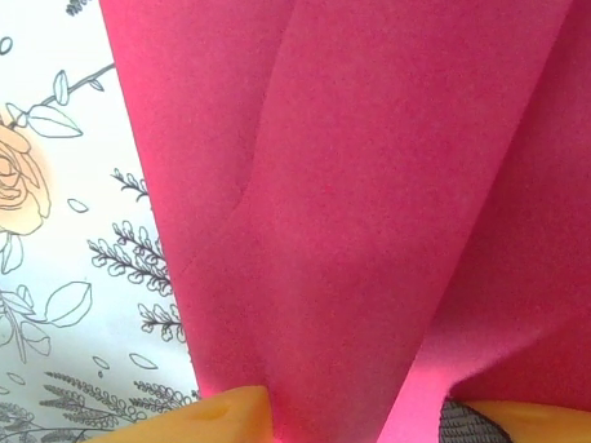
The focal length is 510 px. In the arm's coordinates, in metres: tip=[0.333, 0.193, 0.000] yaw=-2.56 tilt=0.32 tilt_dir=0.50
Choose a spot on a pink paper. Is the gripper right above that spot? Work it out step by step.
Pink paper: at (467, 140)
Going straight down, the gripper lands at: (376, 406)
Offset right in the image ≈ 0.014 m
Offset up in the image ≈ 0.053 m
Image right, in the arm's axes = (cos(yaw), sin(yaw)) = (cos(-2.56), sin(-2.56)) = (-0.836, -0.549)
Image up, in the arm's axes = (-sin(yaw), cos(yaw)) = (0.549, -0.836)
Move = offset right × image right + offset up × image up = 0.014 × (-0.836, -0.549) + 0.053 × (0.549, -0.836) = (0.017, -0.052) m
Goal = tip + move = (0.333, 0.193) + (0.017, -0.052) = (0.350, 0.141) m
Distance to move = √(0.017² + (-0.052)²) = 0.055 m
Lined up (within 0.02 m)? 0.055 ≥ 0.02, so no
